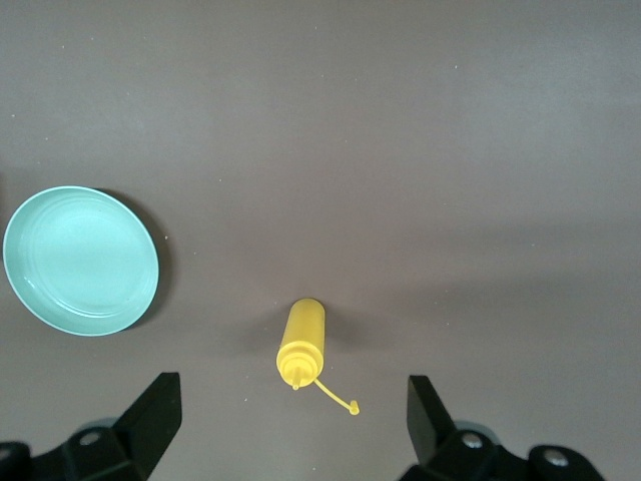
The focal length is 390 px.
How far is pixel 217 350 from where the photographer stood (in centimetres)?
54.1

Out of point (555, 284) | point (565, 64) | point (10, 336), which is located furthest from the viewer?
point (10, 336)

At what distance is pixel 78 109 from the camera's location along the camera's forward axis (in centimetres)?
47.6

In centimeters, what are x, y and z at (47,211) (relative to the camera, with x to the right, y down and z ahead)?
(-35.4, -3.9, 49.3)

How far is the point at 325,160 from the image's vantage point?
0.48 meters

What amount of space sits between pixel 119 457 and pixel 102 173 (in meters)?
0.48

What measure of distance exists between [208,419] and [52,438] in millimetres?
241

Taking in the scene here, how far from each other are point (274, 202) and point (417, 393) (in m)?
0.39

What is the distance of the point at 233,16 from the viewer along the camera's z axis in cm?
45.0

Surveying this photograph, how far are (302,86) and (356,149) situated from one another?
9.9 cm

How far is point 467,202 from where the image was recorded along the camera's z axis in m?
0.49

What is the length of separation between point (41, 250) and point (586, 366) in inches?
29.77

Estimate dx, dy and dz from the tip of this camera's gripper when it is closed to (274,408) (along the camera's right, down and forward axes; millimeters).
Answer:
(-59, 181, 395)

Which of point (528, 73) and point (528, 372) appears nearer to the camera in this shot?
point (528, 73)

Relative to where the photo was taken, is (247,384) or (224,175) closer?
(224,175)

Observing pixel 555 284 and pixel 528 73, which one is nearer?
pixel 528 73

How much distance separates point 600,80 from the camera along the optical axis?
45.7 cm

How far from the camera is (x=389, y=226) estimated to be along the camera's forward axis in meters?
0.50

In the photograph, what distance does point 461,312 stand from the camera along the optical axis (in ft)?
1.70

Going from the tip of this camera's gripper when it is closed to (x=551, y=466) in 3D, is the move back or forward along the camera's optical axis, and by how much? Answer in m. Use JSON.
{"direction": "back", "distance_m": 0.072}

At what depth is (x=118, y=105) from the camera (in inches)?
18.65

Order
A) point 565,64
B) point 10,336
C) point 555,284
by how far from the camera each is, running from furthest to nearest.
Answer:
1. point 10,336
2. point 555,284
3. point 565,64

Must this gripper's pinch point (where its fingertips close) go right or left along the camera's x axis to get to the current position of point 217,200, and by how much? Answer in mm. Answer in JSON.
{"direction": "left", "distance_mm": 124}

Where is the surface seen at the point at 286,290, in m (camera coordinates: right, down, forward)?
(-0.048, 0.064, 0.520)

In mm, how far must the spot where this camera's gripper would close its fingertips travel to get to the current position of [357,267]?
352

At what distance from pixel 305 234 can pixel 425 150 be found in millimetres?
182

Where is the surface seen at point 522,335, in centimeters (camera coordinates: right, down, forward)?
(27.2, 12.7, 52.4)
